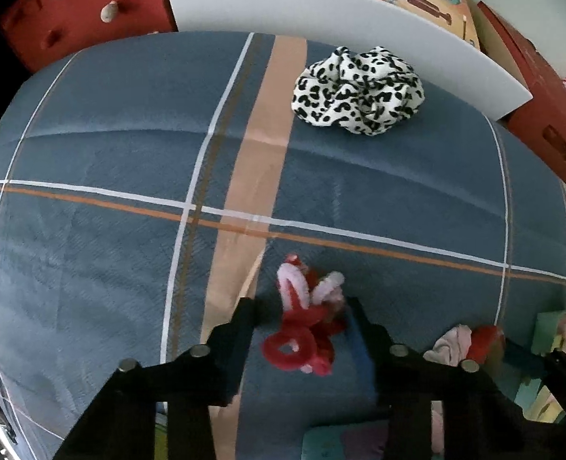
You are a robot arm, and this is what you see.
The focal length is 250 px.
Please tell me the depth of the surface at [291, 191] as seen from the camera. Approximately 13 centimetres
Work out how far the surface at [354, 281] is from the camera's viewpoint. Approximately 13 centimetres
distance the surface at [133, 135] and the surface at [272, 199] Approximately 10 centimetres
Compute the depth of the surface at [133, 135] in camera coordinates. Approximately 13 centimetres
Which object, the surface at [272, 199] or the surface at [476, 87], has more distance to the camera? The surface at [476, 87]
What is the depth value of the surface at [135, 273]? Approximately 12 centimetres
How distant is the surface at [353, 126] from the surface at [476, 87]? Approximately 20 centimetres
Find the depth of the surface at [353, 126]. Approximately 13 centimetres
